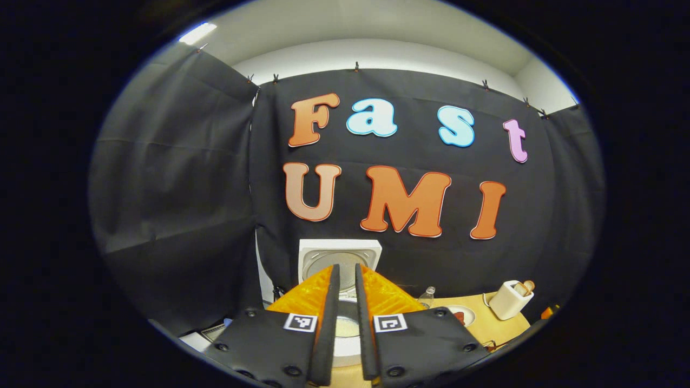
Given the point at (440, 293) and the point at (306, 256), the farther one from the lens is the point at (440, 293).
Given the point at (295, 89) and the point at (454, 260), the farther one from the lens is the point at (295, 89).
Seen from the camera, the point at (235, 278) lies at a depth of 71.1 cm.
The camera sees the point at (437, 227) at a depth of 64.1 cm.
